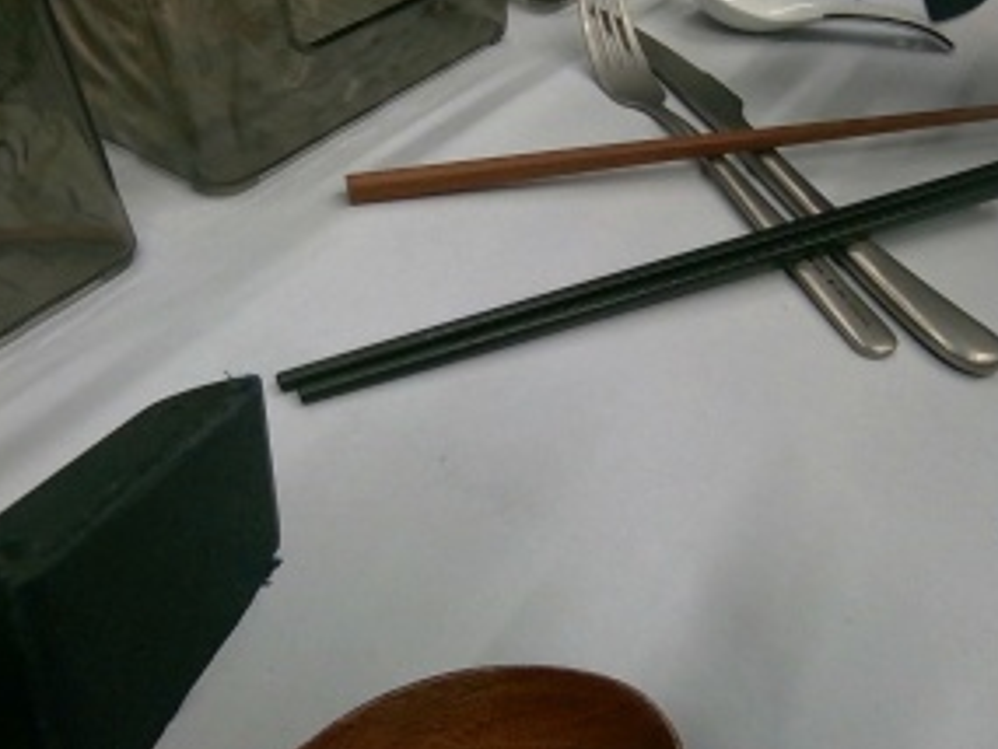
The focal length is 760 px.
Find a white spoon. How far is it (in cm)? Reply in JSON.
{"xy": [740, 5], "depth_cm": 32.3}
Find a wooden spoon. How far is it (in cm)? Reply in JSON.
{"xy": [499, 719], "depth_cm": 11.8}
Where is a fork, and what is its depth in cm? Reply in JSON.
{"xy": [628, 82], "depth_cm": 28.1}
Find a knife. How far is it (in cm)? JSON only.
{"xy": [936, 323], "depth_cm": 20.5}
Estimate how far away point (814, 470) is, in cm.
17.3
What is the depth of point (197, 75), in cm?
19.2
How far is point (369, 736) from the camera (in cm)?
11.6
